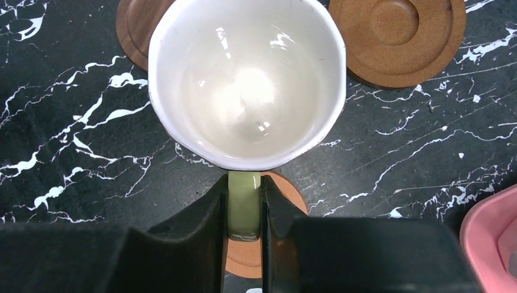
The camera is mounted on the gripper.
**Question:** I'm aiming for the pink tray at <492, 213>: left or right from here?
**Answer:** Right.

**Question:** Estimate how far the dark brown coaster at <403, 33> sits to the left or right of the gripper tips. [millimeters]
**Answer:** Right 128 millimeters.

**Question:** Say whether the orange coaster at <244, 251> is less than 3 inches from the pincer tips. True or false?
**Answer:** False.

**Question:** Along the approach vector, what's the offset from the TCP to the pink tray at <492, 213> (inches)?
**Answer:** 0.4 inches.

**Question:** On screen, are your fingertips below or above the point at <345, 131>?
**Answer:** Below.

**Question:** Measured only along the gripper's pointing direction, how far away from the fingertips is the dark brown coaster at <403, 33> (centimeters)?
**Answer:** 12.6 centimeters.

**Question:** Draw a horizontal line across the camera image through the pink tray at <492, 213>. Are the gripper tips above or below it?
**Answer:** Above.

